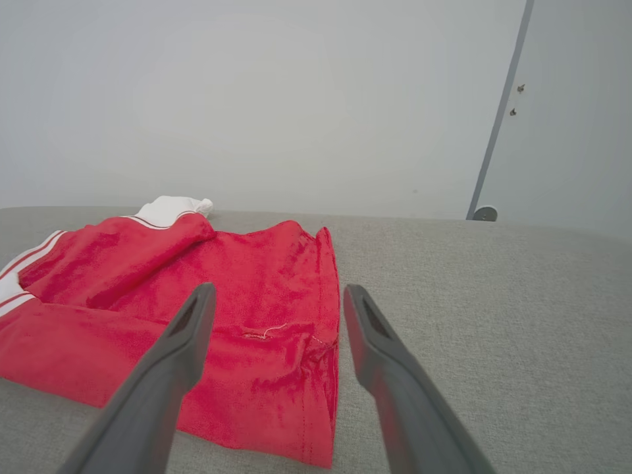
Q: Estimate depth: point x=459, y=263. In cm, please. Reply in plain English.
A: Along the camera's viewing axis, point x=459, y=263 is 36.2 cm out.
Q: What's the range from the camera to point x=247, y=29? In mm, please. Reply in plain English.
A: Seen from the camera, point x=247, y=29 lies at a depth of 526 mm.
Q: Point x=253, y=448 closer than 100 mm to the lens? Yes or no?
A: no
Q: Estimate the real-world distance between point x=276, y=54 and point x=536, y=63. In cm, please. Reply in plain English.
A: Point x=276, y=54 and point x=536, y=63 are 41.9 cm apart.
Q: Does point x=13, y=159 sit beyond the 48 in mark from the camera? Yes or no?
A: no
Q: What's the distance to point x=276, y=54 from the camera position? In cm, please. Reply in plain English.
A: From where the picture was taken, point x=276, y=54 is about 54.2 cm away.
